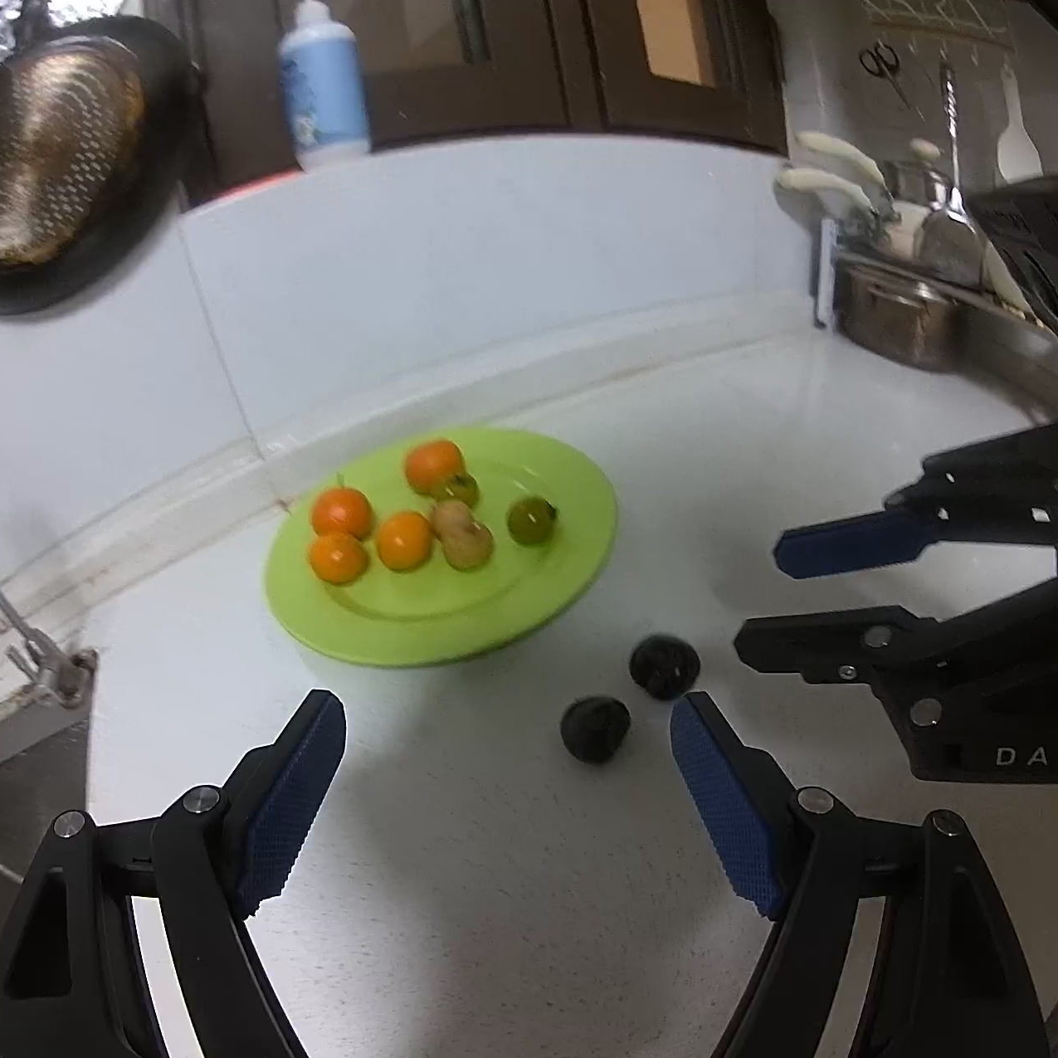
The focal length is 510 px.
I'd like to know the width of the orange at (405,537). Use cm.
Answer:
3.1 cm
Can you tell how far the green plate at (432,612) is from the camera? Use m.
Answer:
0.264 m
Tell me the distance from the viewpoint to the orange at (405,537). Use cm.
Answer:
27.9 cm
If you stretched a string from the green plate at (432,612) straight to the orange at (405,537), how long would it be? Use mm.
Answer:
46 mm
